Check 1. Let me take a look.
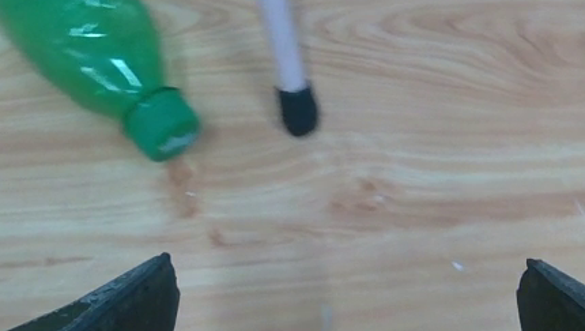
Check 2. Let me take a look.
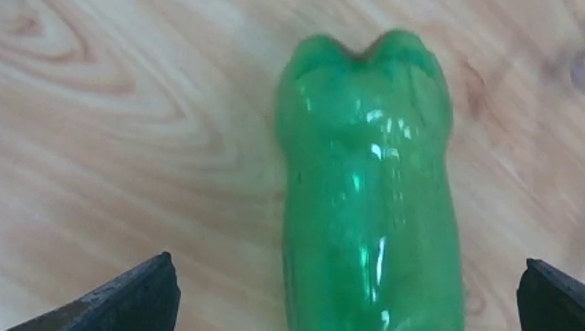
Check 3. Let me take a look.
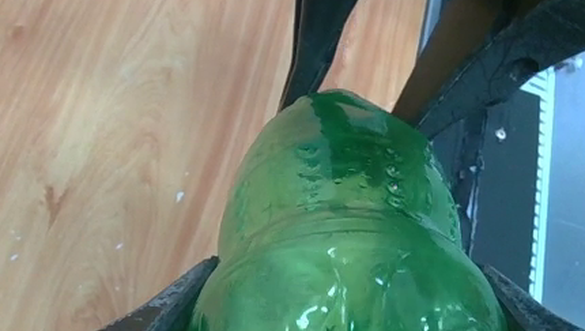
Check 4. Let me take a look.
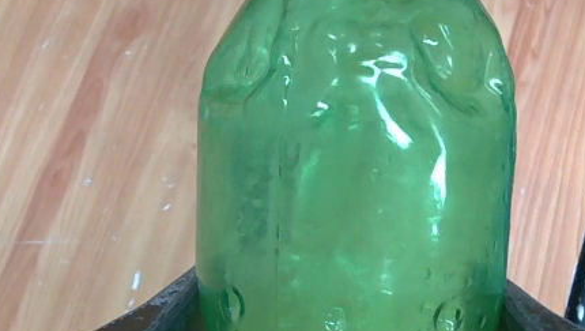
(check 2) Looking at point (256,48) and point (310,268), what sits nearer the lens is point (310,268).
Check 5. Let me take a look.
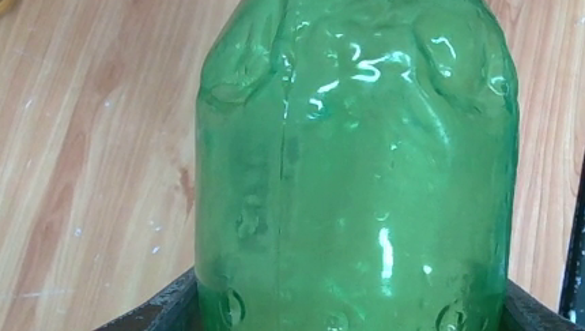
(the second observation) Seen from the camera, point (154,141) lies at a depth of 215 millimeters.
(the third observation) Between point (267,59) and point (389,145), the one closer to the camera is point (389,145).
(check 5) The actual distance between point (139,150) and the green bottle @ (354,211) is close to 236 millimeters.
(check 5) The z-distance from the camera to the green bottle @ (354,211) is 101 millimeters.
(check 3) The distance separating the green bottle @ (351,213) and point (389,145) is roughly 30 millimeters.
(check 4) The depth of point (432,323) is 87 millimeters.
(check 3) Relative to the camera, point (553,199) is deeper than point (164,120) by 68 millimeters.
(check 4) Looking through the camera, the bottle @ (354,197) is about 86 millimeters away.
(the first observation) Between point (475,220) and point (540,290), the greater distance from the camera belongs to point (475,220).
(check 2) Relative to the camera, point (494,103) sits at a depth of 263 millimeters.
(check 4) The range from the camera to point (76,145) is 303 millimeters.
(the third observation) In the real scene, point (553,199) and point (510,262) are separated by 73 millimeters, point to point.
